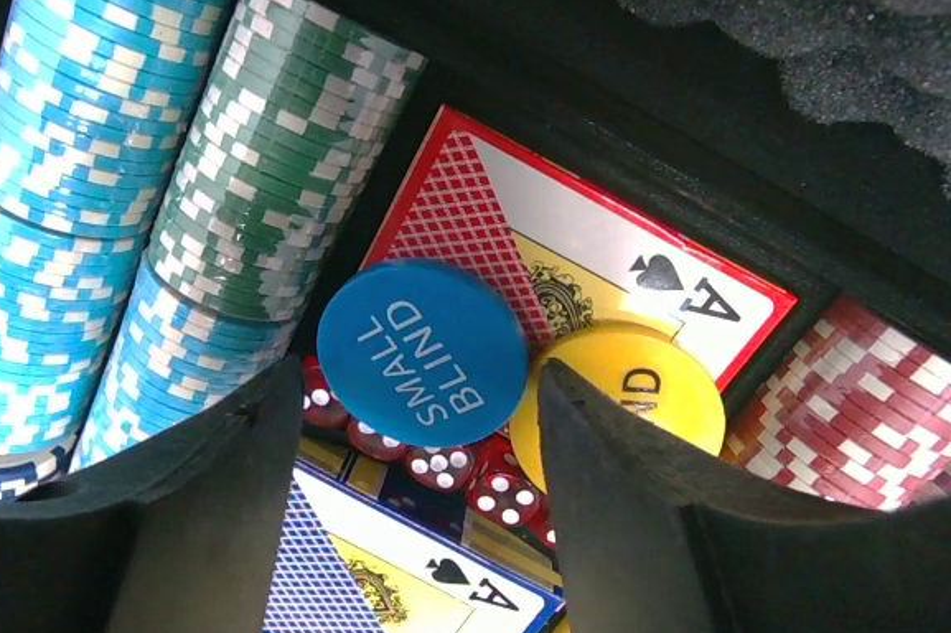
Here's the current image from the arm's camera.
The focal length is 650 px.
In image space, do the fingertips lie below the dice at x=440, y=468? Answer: No.
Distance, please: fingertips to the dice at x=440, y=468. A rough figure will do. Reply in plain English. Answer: I'd put it at 3 centimeters.
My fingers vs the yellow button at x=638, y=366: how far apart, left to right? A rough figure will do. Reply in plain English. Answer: 5 centimeters right.
